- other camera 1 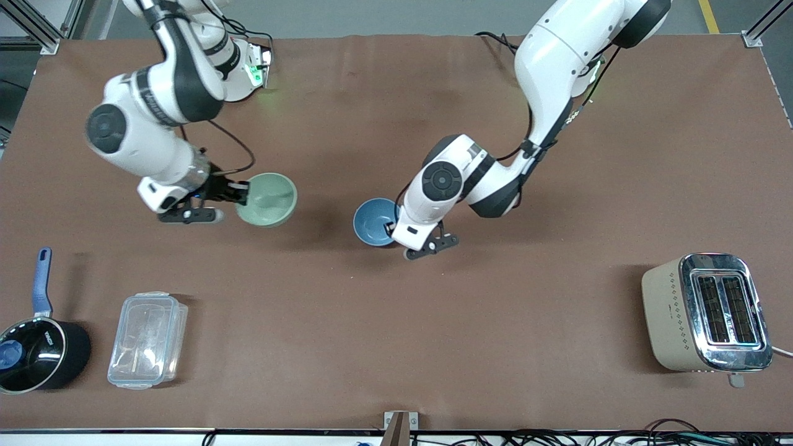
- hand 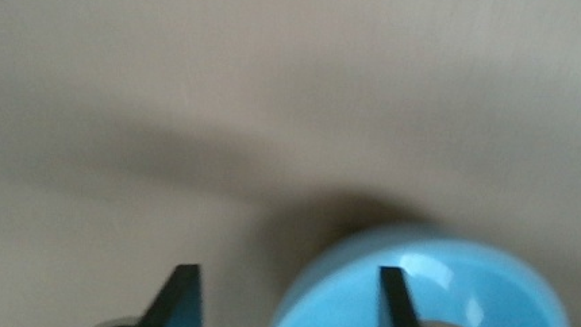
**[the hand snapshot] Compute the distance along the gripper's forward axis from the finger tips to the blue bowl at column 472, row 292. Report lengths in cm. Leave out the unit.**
7

